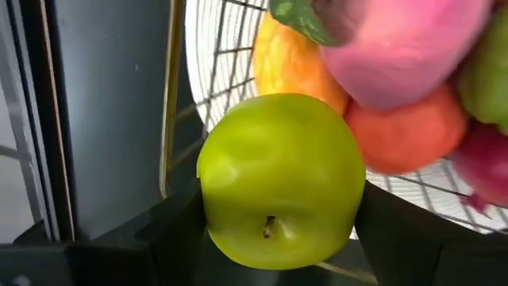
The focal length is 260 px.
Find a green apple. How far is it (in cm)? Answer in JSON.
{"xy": [281, 168], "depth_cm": 8.2}
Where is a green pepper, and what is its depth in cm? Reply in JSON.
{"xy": [482, 86], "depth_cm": 13.0}
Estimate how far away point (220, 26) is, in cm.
20.5
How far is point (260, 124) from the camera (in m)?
0.09
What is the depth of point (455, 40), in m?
0.11
